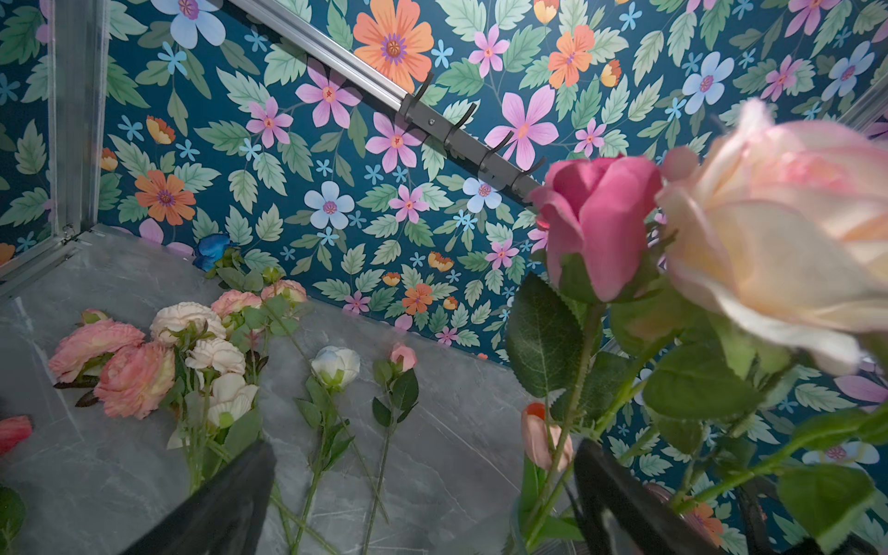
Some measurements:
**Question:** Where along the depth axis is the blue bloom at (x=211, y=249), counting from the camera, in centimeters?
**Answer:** About 49.9 centimeters.

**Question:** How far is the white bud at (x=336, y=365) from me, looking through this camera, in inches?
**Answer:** 18.8 inches, roughly.

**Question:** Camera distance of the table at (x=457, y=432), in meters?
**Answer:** I'd say 0.575 meters.

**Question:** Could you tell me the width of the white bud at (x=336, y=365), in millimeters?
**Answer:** That'd be about 66 millimeters.

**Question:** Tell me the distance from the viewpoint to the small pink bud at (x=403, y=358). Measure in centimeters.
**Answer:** Around 57.8 centimeters.

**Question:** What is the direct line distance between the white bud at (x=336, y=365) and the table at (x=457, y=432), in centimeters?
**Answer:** About 26.2 centimeters apart.

